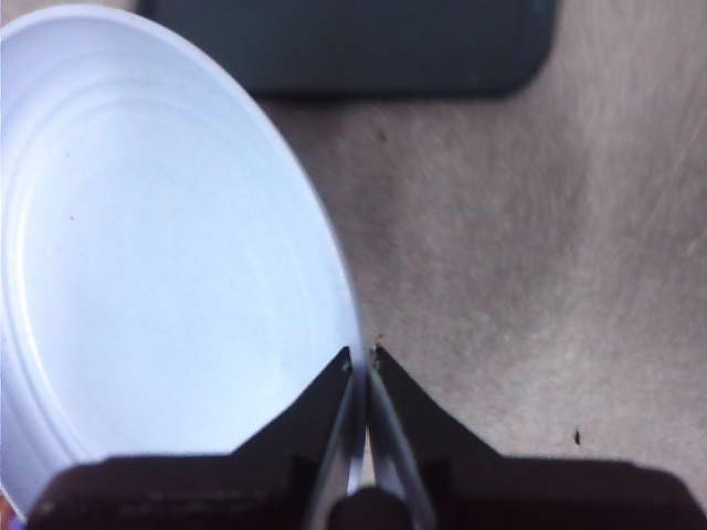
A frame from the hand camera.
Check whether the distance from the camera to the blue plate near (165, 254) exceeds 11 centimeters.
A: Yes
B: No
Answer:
A
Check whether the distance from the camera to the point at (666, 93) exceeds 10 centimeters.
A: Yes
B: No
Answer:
A
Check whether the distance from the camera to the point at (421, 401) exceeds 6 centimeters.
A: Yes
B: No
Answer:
A
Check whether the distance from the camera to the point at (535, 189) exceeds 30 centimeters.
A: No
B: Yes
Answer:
A
